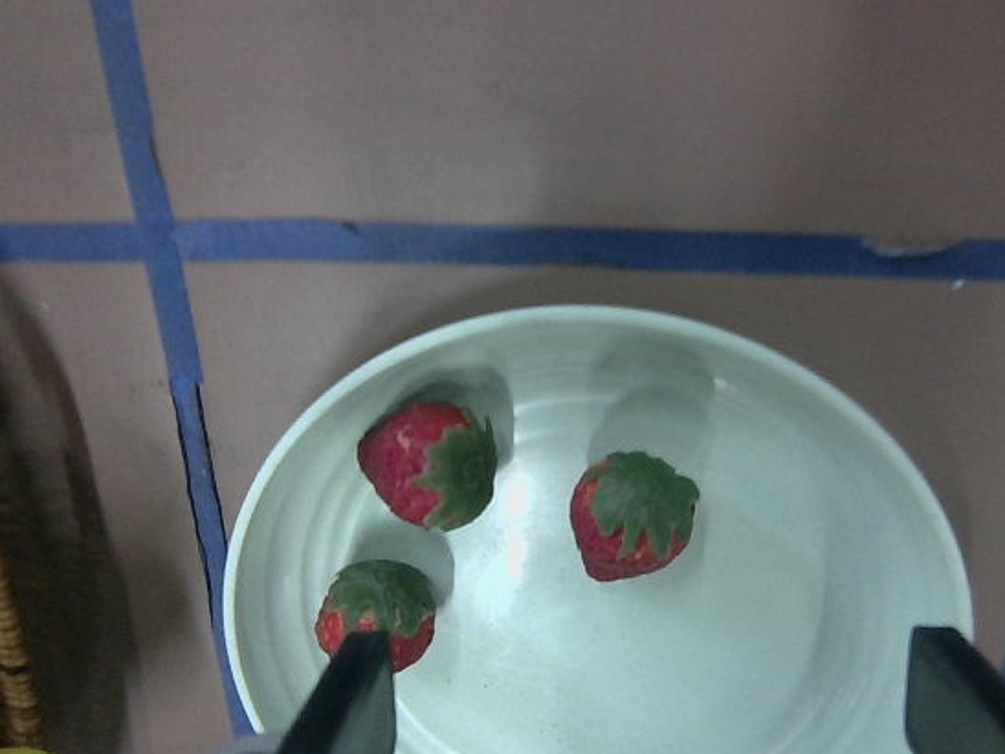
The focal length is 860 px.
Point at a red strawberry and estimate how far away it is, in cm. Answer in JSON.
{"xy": [631, 509], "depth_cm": 20.3}
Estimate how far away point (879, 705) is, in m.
0.238
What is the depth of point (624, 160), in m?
0.199
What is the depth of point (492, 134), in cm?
19.9
